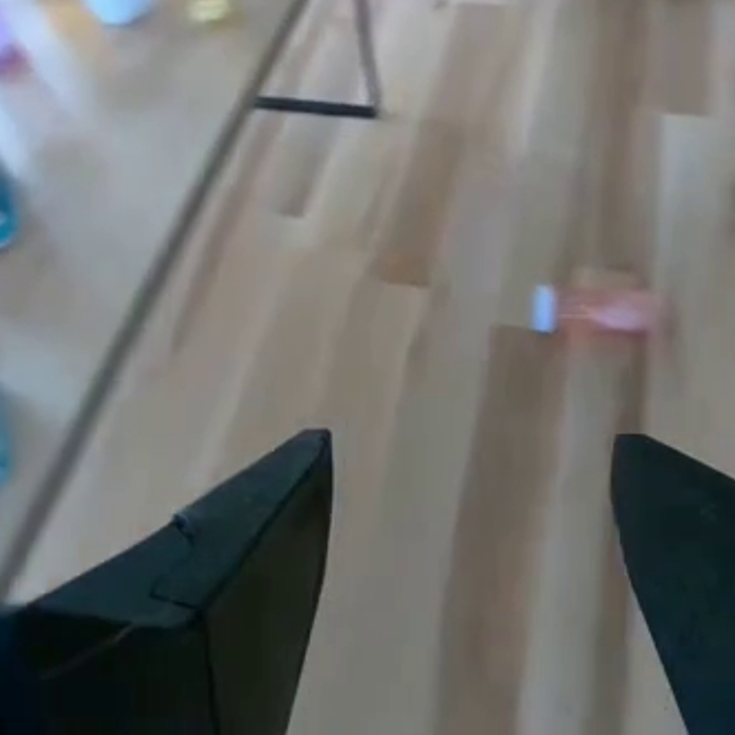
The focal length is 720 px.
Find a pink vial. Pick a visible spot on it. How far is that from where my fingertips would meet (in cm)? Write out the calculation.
Where the fingertips would meet: pixel (487, 468), depth ≈ 11.0 cm
Pink vial: pixel (565, 311), depth ≈ 41.9 cm
Ahead = object depth - fingertip depth = 41.9 - 11.0 = 30.9 cm
Right of the fingertips ≈ 7.4 cm
Down from the fingertips ≈ -3.8 cm
Total distance = √(ahead² + right² + down²) = √(30.9² + 7.4² + (-3.8)²) = 32.0 cm
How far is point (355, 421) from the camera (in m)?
0.39
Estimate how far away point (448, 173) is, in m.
0.48
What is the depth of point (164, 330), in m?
0.43
